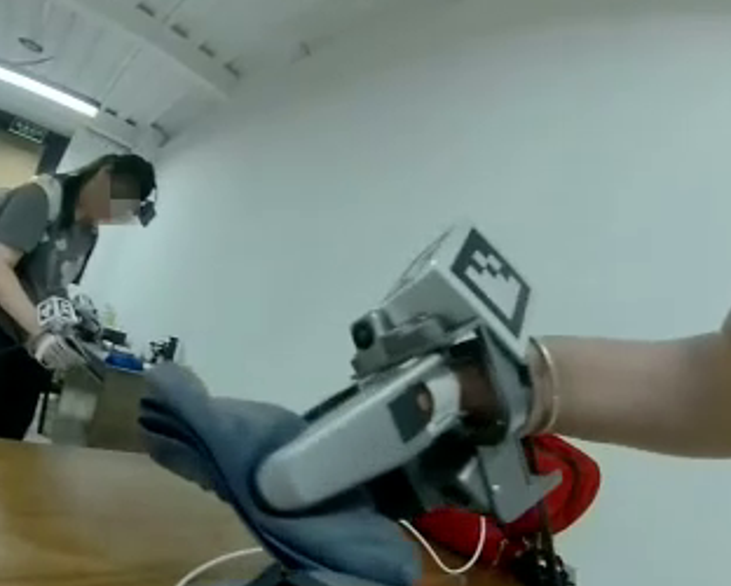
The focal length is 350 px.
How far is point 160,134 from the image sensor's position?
3.320 m

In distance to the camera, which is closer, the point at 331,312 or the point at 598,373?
the point at 598,373

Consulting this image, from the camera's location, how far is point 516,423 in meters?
0.171

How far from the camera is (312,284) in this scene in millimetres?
1369

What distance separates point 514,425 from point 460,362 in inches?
1.65

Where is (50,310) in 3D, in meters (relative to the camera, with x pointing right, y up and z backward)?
(-0.788, 0.010, -0.693)

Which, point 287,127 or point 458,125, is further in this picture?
point 287,127

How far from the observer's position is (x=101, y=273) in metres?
2.889

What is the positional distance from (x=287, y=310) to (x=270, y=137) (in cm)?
113.9

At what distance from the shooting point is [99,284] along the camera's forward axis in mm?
2850

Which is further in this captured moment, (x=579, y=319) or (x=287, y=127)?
(x=287, y=127)

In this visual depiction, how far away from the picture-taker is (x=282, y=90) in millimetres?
2127

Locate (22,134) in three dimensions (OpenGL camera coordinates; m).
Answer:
(-3.175, 1.897, -2.569)

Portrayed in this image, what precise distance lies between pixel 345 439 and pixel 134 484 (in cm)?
36.8

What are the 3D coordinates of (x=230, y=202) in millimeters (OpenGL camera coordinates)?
(-720, 532, -1937)

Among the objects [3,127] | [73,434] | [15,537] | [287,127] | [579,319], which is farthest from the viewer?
[3,127]

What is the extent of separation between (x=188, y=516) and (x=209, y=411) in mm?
292

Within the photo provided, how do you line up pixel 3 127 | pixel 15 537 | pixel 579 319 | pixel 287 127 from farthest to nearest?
pixel 3 127, pixel 287 127, pixel 579 319, pixel 15 537

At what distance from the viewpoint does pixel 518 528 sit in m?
0.497

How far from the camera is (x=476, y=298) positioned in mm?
184

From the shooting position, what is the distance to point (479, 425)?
179mm

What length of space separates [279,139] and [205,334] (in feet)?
3.663

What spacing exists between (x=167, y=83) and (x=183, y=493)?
3.402 m
